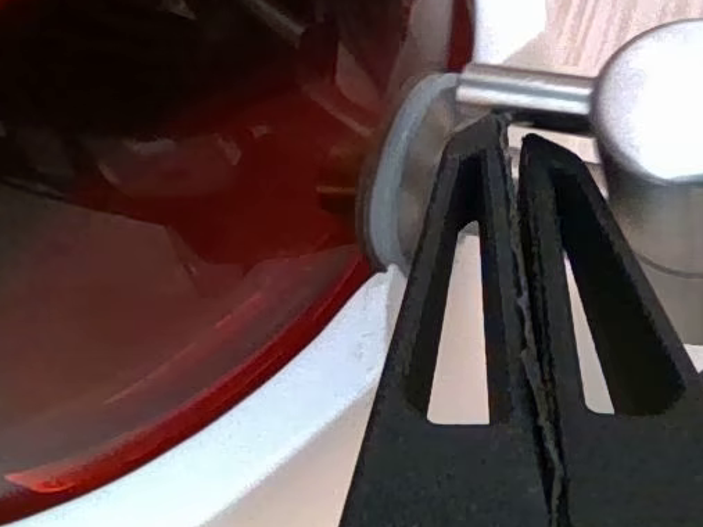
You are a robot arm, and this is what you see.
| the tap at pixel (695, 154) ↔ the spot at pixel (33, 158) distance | 7 cm. |
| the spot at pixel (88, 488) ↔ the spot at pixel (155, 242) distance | 4 cm. |
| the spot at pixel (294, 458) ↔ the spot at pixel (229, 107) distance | 5 cm. |
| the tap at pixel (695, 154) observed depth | 9 cm. |
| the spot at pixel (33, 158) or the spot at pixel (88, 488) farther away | The spot at pixel (88, 488). |
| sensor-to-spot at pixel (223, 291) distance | 13 cm. |
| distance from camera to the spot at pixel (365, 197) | 14 cm. |
